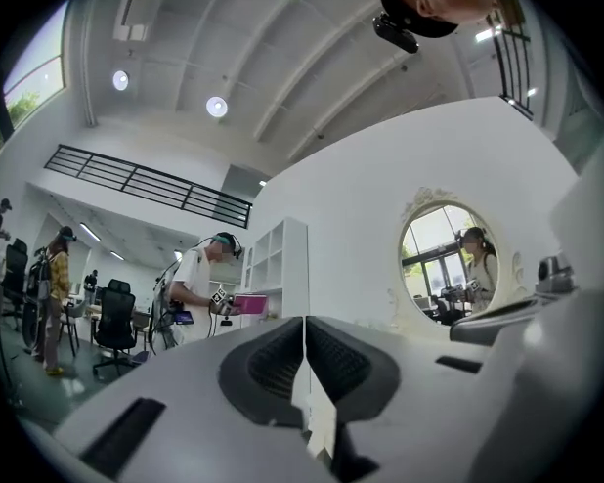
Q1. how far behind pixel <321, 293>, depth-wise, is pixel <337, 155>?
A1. Depth difference is 0.27 metres.

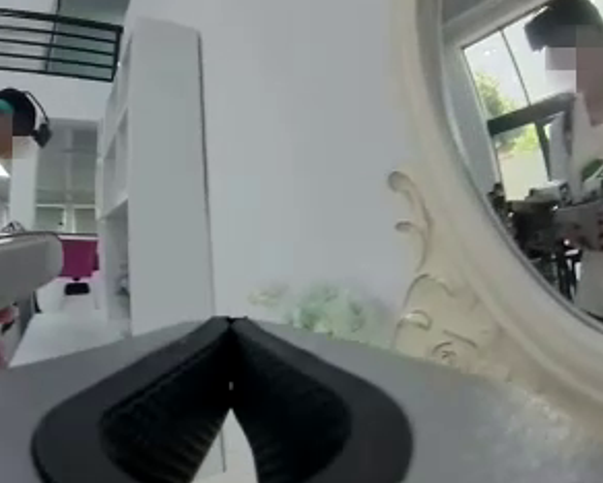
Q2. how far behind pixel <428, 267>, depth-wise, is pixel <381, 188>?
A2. Depth difference is 0.06 metres.

